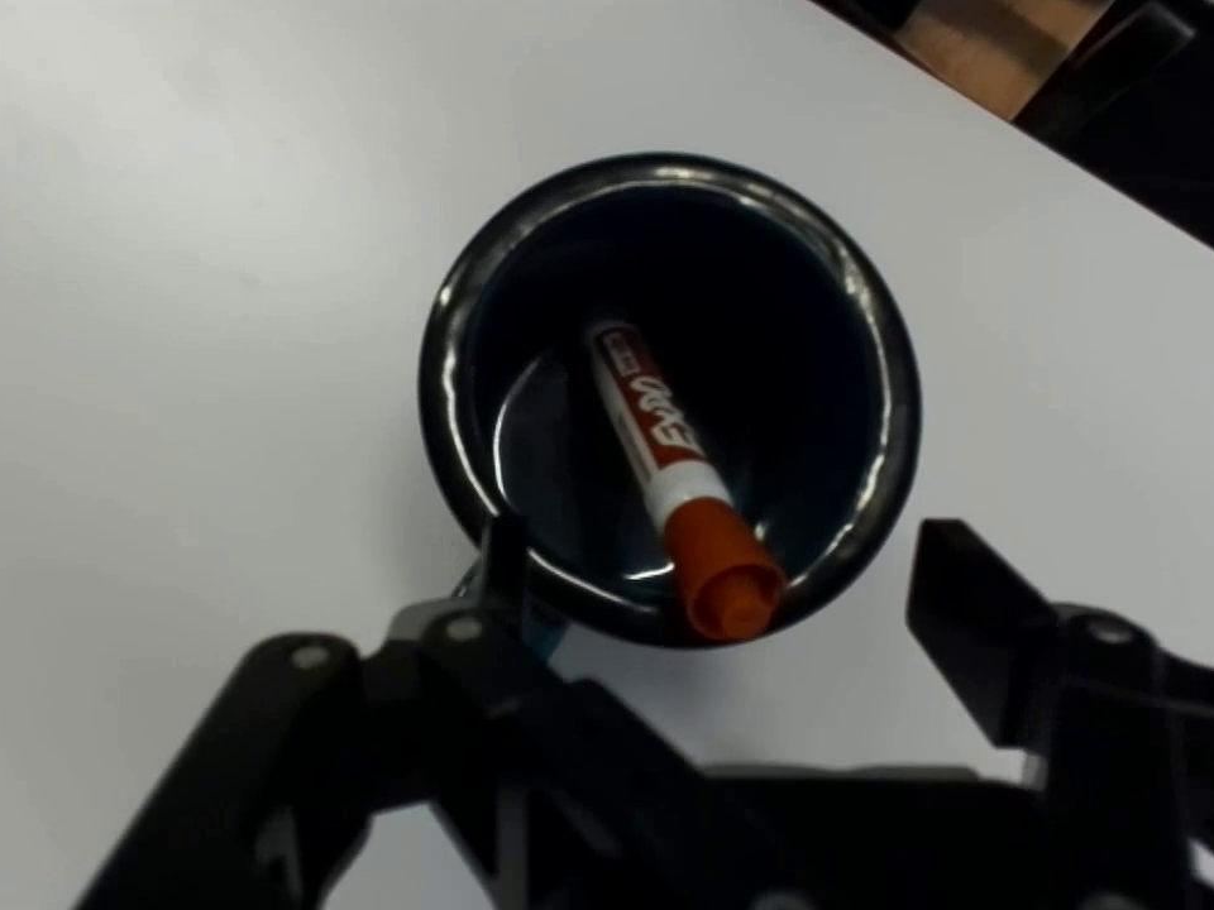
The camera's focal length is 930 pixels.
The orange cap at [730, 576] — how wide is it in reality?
0.018 m
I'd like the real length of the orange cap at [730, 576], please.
0.029 m
